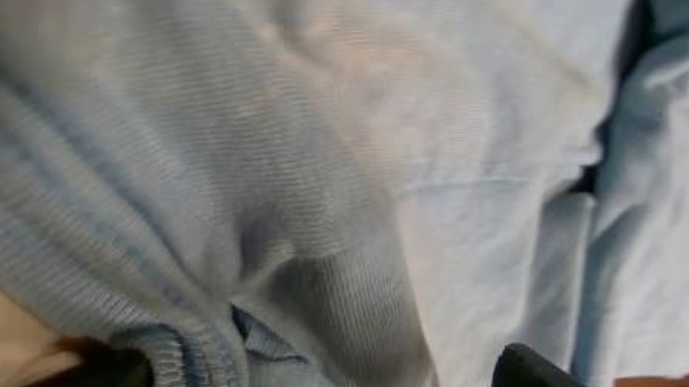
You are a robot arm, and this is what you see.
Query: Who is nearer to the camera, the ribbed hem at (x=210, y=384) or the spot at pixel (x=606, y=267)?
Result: The ribbed hem at (x=210, y=384).
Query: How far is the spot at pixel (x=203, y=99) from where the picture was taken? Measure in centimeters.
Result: Around 8.4cm.
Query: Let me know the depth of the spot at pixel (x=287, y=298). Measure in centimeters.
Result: Around 10.0cm.
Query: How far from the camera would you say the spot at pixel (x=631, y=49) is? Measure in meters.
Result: Around 0.177m.
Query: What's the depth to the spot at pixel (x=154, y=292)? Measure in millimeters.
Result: Around 85mm.
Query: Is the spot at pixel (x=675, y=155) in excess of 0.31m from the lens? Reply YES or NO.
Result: NO.
